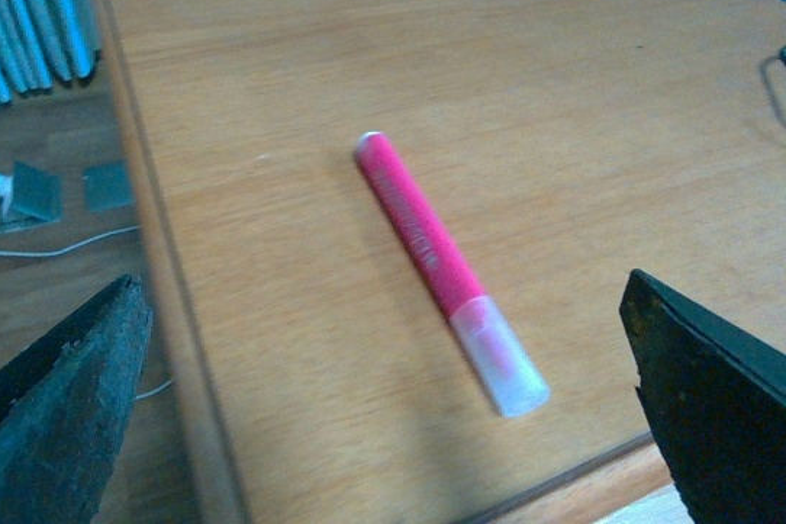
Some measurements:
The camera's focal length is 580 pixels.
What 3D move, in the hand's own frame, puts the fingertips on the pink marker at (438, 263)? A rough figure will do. It's 0.03 m to the right, 0.06 m down and 0.09 m forward.
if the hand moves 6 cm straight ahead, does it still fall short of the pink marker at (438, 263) Yep
